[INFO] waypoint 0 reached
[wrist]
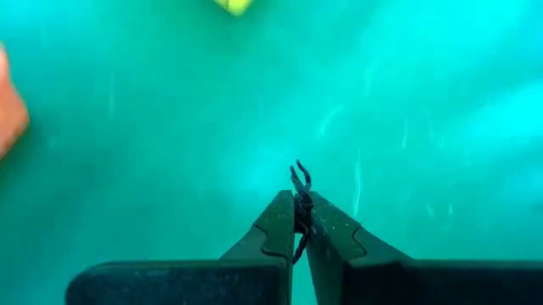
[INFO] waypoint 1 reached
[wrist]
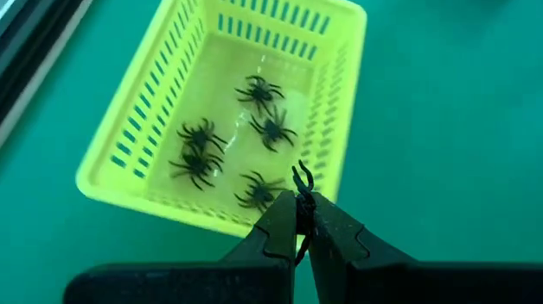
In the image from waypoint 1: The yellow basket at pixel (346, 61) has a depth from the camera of one hundred seventy-one millimetres.
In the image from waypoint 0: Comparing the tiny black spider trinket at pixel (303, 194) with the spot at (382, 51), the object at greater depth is the spot at (382, 51).
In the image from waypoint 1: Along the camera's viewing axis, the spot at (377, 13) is two hundred fifty-four millimetres out.
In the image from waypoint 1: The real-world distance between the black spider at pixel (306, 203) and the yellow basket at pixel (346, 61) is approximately one hundred eleven millimetres.
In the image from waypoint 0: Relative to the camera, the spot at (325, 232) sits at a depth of seventy-one millimetres.
